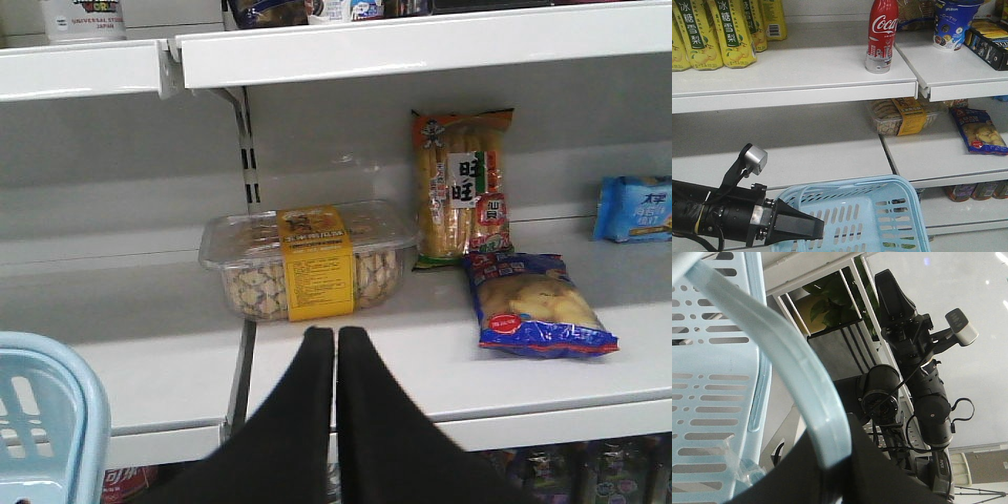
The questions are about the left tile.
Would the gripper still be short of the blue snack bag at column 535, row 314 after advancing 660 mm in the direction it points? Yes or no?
No

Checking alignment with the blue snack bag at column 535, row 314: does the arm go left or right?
right

